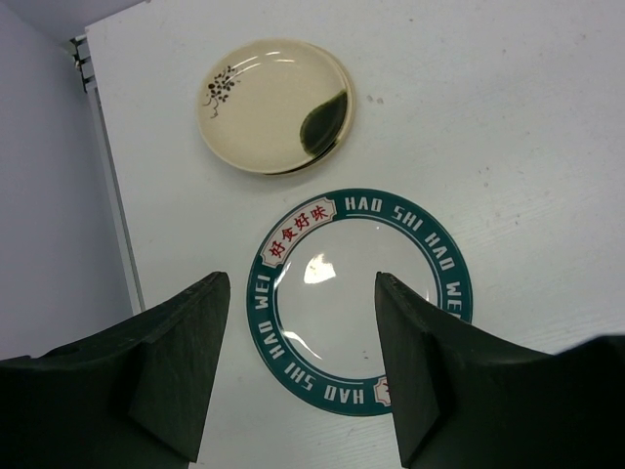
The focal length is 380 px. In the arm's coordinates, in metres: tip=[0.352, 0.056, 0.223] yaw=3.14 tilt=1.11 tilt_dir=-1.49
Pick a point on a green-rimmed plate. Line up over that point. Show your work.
Green-rimmed plate: at (359, 301)
Spot straight below the gripper: (349, 306)
Gap right in the image ≈ 0.010 m
Gap up in the image ≈ 0.004 m
Image right, in the arm's axes = (cos(yaw), sin(yaw)) = (cos(3.14), sin(3.14)) = (-1.000, 0.002)
Image up, in the arm's axes = (-sin(yaw), cos(yaw)) = (-0.002, -1.000)
Move = gap right · image right + gap up · image up = 0.010 · (-1.000, 0.002) + 0.004 · (-0.002, -1.000) = (-0.010, -0.004) m
Goal = tip + move = (0.352, 0.056) + (-0.010, -0.004) = (0.342, 0.052) m
Length of the move = √((-0.010)² + (-0.004)²) = 0.011 m
Lined up to begin with (within 0.02 m)? 0.011 < 0.02, so yes
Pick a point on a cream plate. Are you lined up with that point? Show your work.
Cream plate: at (276, 106)
Spot straight below the gripper: (349, 306)
Gap right in the image ≈ -0.066 m
Gap up in the image ≈ 0.201 m
Image right, in the arm's axes = (cos(yaw), sin(yaw)) = (cos(3.14), sin(3.14)) = (-1.000, 0.002)
Image up, in the arm's axes = (-sin(yaw), cos(yaw)) = (-0.002, -1.000)
Move = gap right · image right + gap up · image up = -0.066 · (-1.000, 0.002) + 0.201 · (-0.002, -1.000) = (0.066, -0.201) m
Goal = tip + move = (0.352, 0.056) + (0.066, -0.201) = (0.418, -0.145) m
Length of the move = √(0.066² + (-0.201)²) = 0.212 m
Lined up (within 0.02 m)? 0.212 ≥ 0.02, so no
